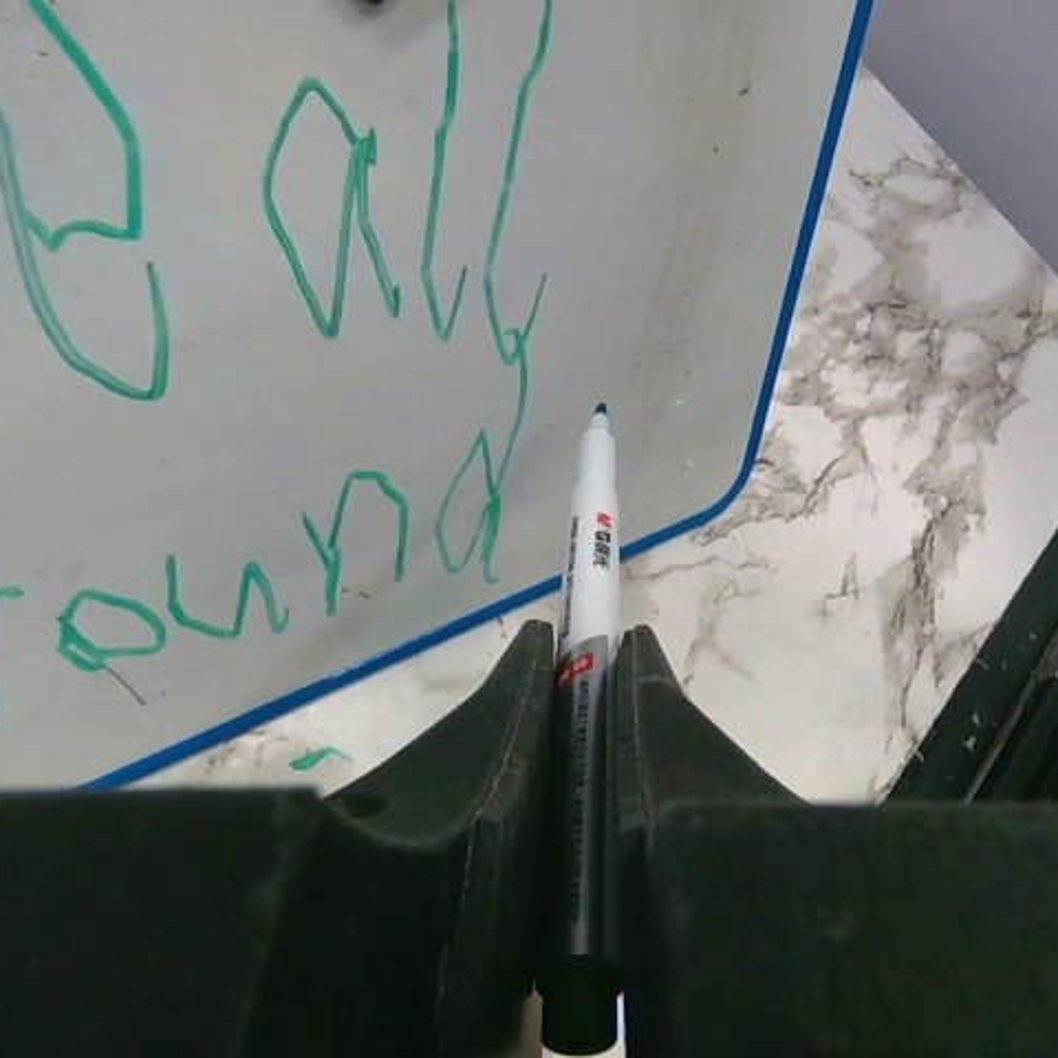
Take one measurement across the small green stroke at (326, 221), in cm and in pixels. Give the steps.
Real size ≈ 4.4 cm
Opposite edges: (305, 80), (341, 313)
Size in pixels = √((341 - 305)² + (313 - 80)²) = 236 px
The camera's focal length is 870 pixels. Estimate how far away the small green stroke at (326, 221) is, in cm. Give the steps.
Depth = focal length · real size / size in pixels = 870 · 4.4 / 236 = 16.2 cm
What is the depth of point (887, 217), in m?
0.456
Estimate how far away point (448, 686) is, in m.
0.261
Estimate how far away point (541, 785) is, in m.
0.081
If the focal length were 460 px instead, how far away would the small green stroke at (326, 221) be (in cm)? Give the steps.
Depth = focal length · real size / size in pixels = 460 · 4.4 / 236 = 8.6 cm
